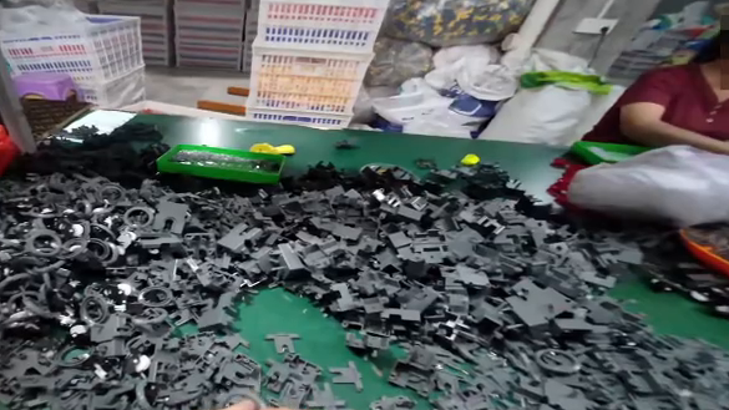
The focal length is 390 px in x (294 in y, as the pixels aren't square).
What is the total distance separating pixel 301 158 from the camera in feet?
3.092

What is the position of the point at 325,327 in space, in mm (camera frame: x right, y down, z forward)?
(-48, 196, 486)

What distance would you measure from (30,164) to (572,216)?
3.455ft

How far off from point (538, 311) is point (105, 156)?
765 mm

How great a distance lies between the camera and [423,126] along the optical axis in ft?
8.272

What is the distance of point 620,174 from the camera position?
2.760ft

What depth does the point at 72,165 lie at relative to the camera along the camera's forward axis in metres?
0.616

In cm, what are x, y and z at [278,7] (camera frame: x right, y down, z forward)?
(-39.1, -121.4, 179.4)

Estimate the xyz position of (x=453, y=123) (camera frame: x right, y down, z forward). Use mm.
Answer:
(481, -637, 2620)

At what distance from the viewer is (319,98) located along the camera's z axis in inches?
84.06

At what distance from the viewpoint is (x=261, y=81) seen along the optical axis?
2095 mm

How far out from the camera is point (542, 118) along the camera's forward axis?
2400mm

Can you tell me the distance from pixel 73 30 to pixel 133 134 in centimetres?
198.9

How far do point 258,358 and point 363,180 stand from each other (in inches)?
18.88

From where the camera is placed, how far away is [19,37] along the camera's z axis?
1.875m

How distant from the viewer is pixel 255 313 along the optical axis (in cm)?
47.3

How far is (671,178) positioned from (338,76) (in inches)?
64.82

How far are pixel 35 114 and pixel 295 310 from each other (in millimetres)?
986
